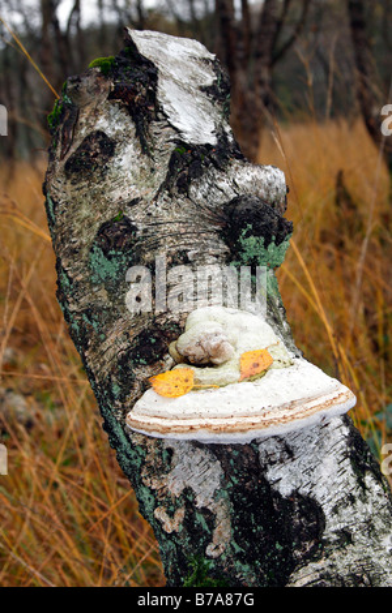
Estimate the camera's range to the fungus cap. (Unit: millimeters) Somewhere near 626mm.
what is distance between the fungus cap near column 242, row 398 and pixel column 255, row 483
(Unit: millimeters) I'd say 123mm.
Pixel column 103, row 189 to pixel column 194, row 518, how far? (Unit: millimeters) About 366mm.
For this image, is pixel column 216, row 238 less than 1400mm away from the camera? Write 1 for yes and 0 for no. 1
